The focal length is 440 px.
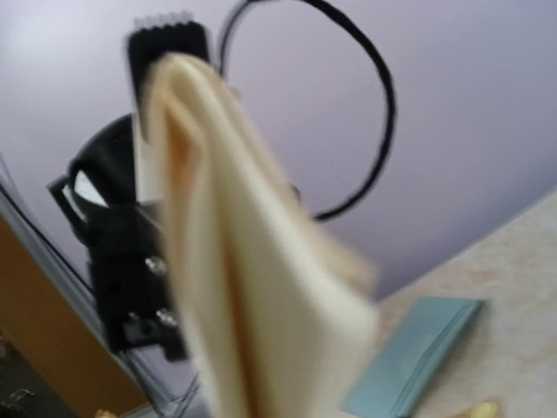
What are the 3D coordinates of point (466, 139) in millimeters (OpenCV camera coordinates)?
(321, -116, 703)

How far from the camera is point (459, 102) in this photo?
0.687m

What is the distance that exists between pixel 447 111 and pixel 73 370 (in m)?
1.471

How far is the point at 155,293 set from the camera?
0.185 metres

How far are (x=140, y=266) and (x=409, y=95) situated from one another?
60.4 cm

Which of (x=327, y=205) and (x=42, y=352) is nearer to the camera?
(x=327, y=205)

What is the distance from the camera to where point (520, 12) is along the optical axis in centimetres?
64.8

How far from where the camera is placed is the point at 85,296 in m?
0.748

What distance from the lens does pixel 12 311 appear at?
1.393 metres

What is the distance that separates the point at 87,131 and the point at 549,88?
787 millimetres

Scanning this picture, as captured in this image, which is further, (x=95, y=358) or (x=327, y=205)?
(x=95, y=358)

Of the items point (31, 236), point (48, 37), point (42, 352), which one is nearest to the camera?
point (48, 37)

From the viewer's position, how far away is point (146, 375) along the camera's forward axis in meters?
0.777

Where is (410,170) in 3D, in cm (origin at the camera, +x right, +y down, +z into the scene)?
(22.5, -6.4, 71.5)

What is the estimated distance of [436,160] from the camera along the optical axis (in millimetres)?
712

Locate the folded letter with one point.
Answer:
(253, 288)

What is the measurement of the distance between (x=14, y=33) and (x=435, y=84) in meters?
0.696

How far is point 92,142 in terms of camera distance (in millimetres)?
256
